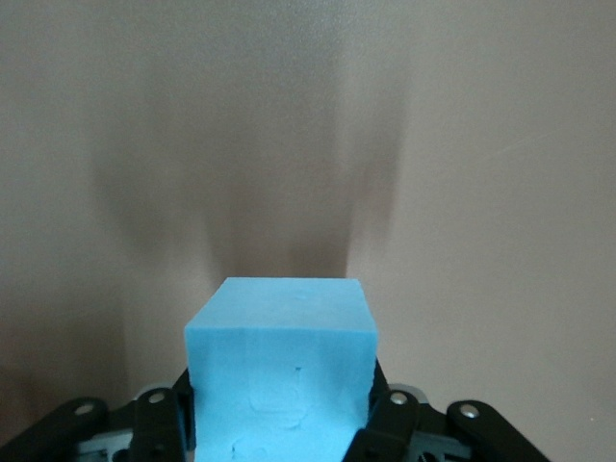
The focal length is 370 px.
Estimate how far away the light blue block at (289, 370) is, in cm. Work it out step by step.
True size ~ 5.8 cm
Endpoints: (189, 370), (373, 370)
Apparent size = 373 - 189 = 184 px
Distance = focal length * true size / apparent size = 370 * 5.8 / 184 = 11.7 cm
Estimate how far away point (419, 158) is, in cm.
18.6
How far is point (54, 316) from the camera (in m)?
0.193
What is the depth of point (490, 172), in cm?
19.1
